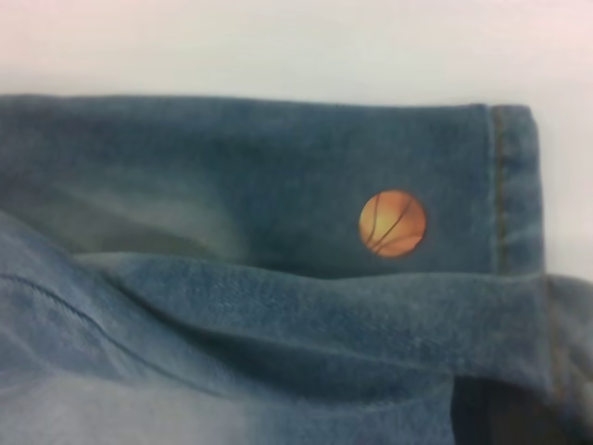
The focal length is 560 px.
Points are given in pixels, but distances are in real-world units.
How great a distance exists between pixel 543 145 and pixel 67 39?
0.258 metres

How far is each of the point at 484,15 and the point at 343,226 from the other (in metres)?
0.119

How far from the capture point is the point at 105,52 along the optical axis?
1.031ft

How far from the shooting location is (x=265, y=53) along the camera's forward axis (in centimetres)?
29.0

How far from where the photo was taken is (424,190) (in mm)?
254

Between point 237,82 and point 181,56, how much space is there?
1.46 inches

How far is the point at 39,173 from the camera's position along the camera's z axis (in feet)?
1.027

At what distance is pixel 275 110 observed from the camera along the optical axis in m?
0.282

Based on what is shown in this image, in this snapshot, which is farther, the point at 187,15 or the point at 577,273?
the point at 187,15

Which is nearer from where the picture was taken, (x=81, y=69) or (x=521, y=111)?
(x=521, y=111)

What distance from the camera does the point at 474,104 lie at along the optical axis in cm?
25.8

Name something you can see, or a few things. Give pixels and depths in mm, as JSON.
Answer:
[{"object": "stitched hem", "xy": [511, 185], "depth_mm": 245}]

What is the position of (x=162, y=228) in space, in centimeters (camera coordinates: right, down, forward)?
(-6.6, 0.1, 28.9)

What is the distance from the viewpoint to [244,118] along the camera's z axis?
0.285m

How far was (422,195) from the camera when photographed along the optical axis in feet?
0.833

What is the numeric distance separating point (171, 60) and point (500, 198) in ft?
0.595

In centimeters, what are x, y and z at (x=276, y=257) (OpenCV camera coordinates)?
(-0.7, 1.4, 26.9)
